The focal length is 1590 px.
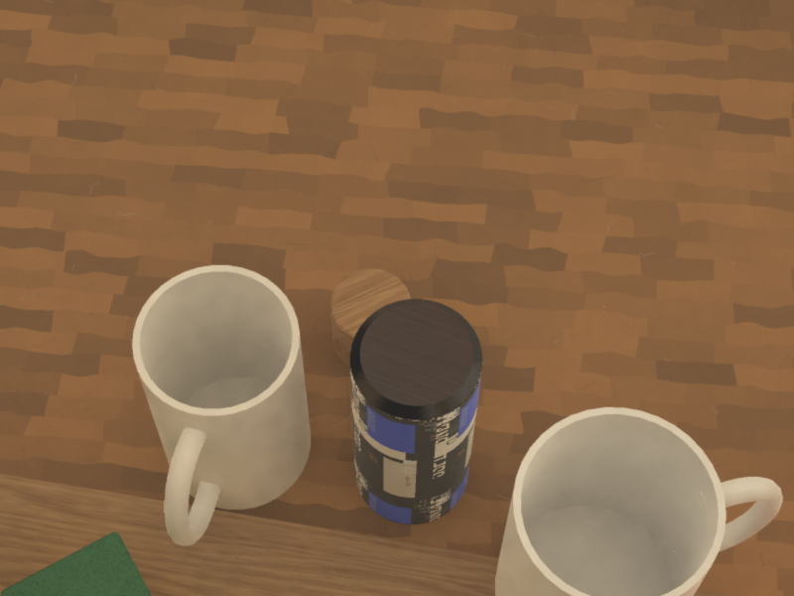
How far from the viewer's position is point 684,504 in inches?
26.38

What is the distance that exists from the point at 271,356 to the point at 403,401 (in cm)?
12.9

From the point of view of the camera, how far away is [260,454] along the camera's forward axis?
2.258 ft

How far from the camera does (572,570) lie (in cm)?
72.1

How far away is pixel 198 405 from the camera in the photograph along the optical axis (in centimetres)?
76.0

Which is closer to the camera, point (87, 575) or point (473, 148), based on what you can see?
point (87, 575)

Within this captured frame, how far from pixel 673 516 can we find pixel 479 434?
4.33 inches

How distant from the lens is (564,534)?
28.69 inches

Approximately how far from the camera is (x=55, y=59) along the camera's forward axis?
855 mm

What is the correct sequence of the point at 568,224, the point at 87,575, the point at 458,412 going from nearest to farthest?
the point at 458,412, the point at 87,575, the point at 568,224

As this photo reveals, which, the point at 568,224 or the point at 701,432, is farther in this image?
the point at 568,224

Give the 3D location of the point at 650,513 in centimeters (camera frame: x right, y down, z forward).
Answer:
(11.4, 9.6, 71.1)

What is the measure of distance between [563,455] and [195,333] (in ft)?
0.57

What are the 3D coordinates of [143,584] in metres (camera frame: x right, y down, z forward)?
(-0.109, 0.123, 0.683)

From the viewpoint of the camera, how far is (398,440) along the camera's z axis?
0.64 meters

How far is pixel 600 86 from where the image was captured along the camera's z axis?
2.788ft

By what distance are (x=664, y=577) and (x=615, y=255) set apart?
17.0cm
